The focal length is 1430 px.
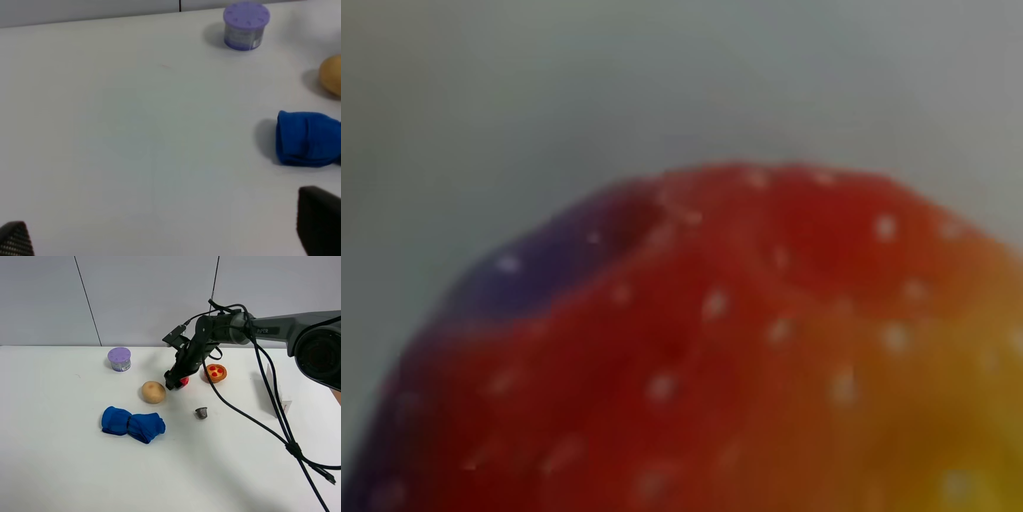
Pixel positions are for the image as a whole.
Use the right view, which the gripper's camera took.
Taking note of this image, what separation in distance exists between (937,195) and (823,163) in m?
0.012

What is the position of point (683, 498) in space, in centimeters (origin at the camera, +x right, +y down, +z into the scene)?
(0.0, 1.5, 9.0)

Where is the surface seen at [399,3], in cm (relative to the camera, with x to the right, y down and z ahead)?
(-2.7, -2.4, 13.8)

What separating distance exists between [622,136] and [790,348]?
0.165 feet

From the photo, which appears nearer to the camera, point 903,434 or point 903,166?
point 903,434

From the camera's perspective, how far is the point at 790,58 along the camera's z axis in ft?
0.461

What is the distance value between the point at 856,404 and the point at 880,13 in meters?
0.059

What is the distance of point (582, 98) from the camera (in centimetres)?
14.0

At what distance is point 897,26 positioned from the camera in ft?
0.462

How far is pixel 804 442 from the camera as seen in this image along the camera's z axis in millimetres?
92

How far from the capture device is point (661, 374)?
0.309 feet

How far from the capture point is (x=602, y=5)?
0.139 meters

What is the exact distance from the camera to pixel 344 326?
14.0cm

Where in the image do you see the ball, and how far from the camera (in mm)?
(774,468), 91 mm

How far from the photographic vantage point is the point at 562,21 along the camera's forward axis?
5.48 inches

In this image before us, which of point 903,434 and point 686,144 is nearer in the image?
point 903,434
